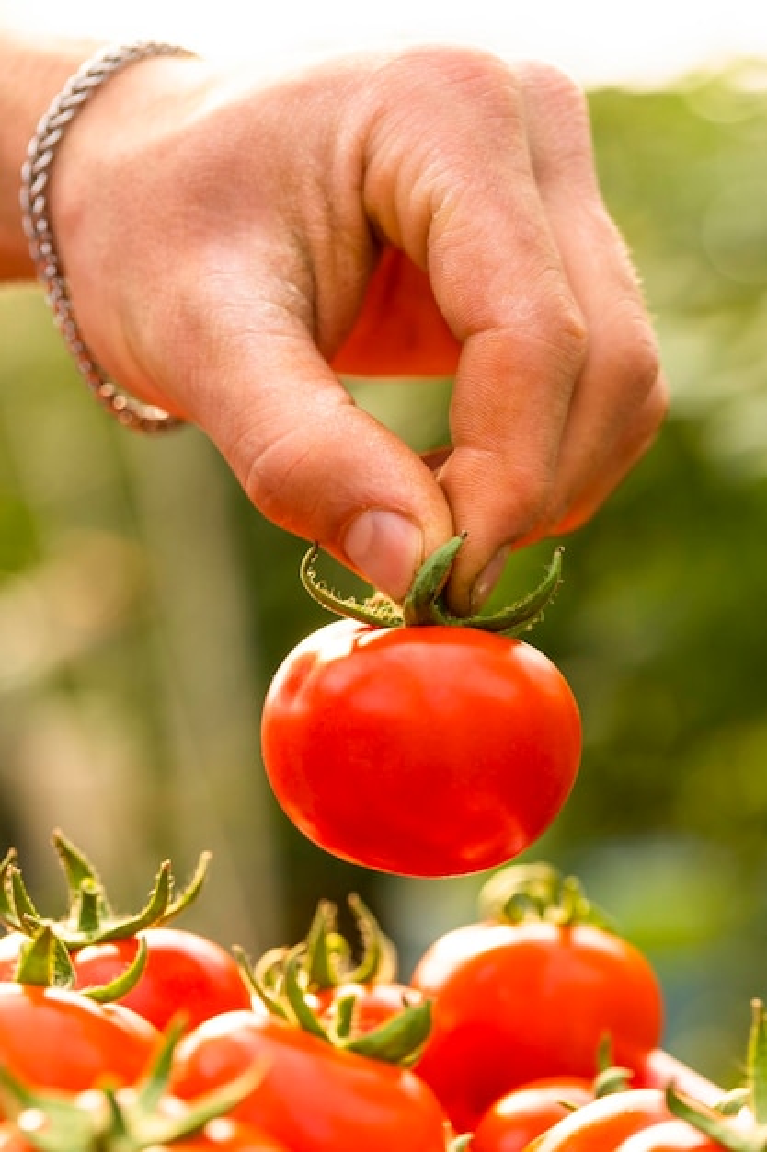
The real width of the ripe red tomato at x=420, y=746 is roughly 55 mm.
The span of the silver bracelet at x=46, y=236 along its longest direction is 74 mm.
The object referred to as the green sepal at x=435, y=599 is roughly 44 mm long.
